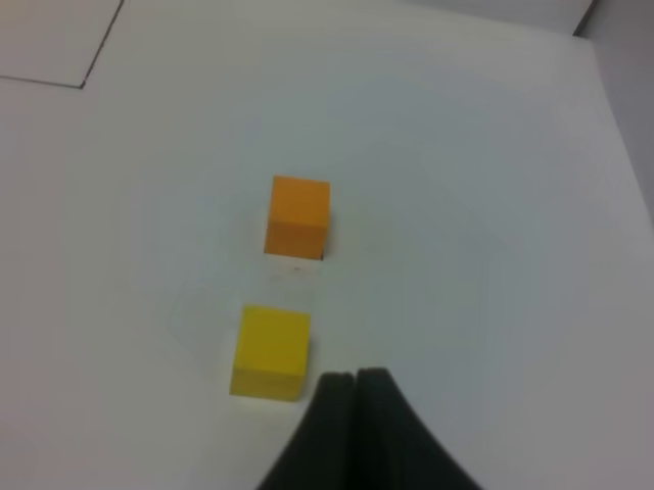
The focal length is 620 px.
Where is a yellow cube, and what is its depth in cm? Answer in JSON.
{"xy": [269, 370], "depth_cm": 35.2}
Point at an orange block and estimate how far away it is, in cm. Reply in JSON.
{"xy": [298, 218], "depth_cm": 41.6}
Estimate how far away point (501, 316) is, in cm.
45.2
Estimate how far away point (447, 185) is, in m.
0.53
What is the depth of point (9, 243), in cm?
40.8
